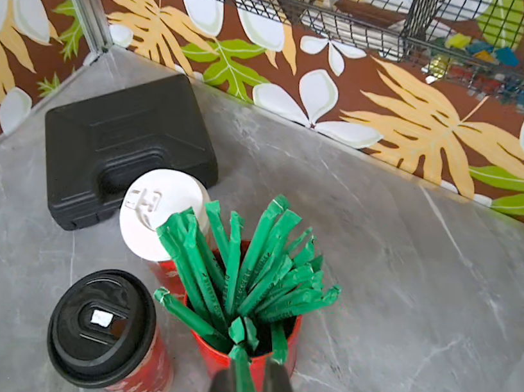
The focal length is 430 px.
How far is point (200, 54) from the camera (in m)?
0.77
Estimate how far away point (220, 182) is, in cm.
64.7
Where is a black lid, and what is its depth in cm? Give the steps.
Location: (102, 321)
Endpoints: (62, 296), (140, 361)
Size in pixels = √((140 - 62)² + (361 - 296)²) = 102 px
True size ≈ 8.2 cm
Depth = focal length · true size / size in pixels = 430 · 8.2 / 102 = 34.6 cm
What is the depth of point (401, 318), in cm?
51.2
